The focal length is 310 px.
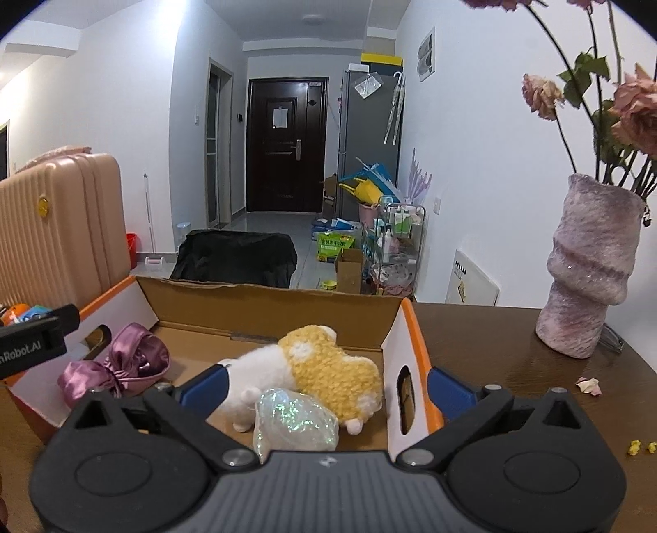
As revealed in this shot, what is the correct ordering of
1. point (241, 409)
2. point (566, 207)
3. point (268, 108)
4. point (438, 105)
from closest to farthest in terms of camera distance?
point (241, 409) < point (566, 207) < point (438, 105) < point (268, 108)

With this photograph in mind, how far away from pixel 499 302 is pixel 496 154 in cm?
54.2

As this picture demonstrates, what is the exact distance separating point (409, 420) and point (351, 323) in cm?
13.6

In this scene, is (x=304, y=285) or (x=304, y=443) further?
(x=304, y=285)

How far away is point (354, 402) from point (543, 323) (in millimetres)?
334

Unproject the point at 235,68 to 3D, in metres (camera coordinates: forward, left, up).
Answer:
(3.155, 1.271, 3.099)

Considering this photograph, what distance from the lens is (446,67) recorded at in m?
1.26

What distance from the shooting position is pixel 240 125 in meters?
3.75

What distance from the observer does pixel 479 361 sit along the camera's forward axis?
32.9 cm

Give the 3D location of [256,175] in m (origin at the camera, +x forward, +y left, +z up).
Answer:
(4.338, 1.124, 1.842)

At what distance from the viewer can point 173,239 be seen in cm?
250.1

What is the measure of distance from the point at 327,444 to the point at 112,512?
161 millimetres

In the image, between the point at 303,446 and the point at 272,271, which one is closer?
the point at 303,446

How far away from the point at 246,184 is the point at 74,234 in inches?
178.12

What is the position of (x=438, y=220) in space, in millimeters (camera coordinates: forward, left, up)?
(1586, -606, 419)

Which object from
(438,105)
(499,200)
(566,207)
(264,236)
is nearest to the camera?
(566,207)

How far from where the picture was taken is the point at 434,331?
386mm

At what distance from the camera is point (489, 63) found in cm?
81.3

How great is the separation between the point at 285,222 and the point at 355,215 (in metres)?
1.58

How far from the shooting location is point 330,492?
1.82 inches

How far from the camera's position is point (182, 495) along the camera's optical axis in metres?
0.04

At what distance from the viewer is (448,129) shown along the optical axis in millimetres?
1355
